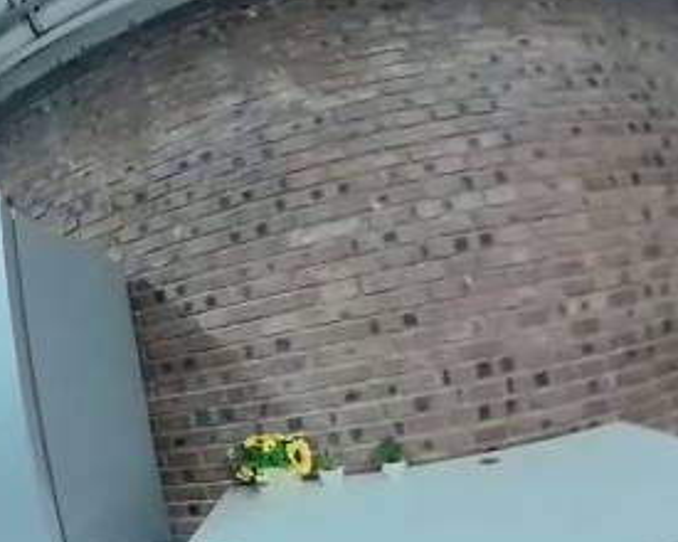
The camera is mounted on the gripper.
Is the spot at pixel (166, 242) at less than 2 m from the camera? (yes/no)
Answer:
yes
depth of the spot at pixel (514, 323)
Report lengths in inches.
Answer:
43.3 in
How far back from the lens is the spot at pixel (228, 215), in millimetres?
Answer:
1121 mm
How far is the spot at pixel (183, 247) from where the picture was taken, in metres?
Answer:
1.092 m
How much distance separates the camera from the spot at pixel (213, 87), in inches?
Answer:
48.3 in
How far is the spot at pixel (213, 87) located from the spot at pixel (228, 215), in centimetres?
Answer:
48.1 cm
